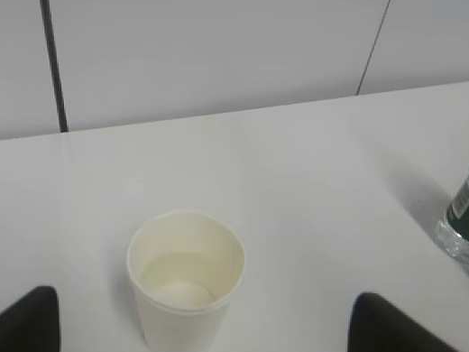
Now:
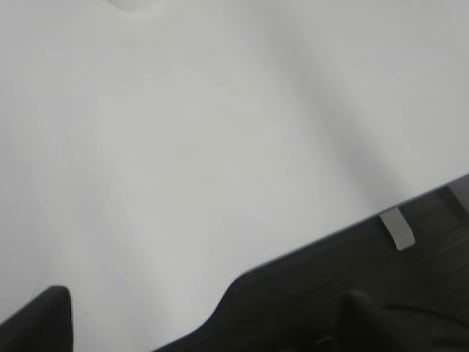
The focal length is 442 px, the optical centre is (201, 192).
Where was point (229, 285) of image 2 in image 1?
out of view
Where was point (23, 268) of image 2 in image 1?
out of view
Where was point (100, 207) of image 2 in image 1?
out of view
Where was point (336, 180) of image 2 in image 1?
out of view
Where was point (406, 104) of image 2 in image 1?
out of view
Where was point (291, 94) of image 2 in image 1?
out of view
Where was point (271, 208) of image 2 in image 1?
out of view
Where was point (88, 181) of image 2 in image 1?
out of view
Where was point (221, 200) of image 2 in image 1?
out of view
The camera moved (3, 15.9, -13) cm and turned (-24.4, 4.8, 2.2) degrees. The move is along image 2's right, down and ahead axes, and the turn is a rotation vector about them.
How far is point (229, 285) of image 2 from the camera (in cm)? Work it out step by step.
In image 1: out of view, so can't triangulate
Estimated depth ~ 33.8 cm
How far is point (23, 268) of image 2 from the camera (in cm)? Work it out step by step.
In image 1: out of view, so can't triangulate
Estimated depth ~ 32.3 cm
